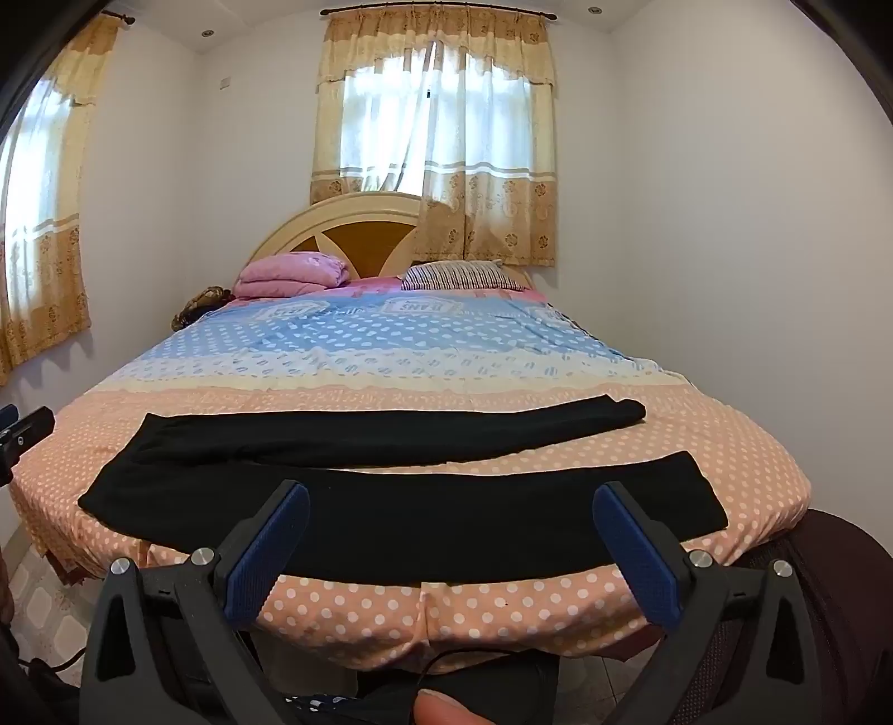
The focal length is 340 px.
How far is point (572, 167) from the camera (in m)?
1.784
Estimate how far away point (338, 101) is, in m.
1.491
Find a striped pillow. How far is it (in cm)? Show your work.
Position in the image: (435, 275)
Edge pixels: (405, 275), (508, 276)
Size in pixels = sqrt((508 - 405)**2 + (276 - 275)**2) = 103 px
Physical size ~ 53.6 cm
Depth = focal length * physical size / size in pixels = 340 * 53.6 / 103 = 176.9 cm
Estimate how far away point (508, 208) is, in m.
1.841
